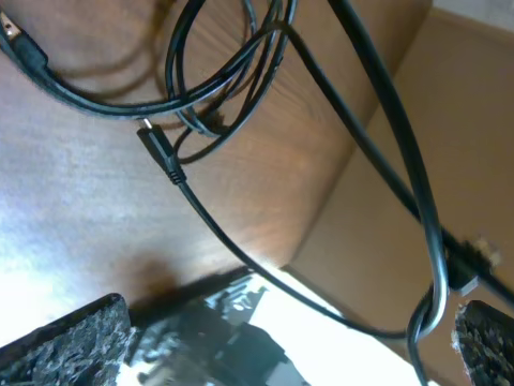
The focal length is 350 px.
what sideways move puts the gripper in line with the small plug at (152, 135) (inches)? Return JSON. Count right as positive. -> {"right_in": -4.9}
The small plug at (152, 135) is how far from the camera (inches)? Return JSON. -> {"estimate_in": 11.5}
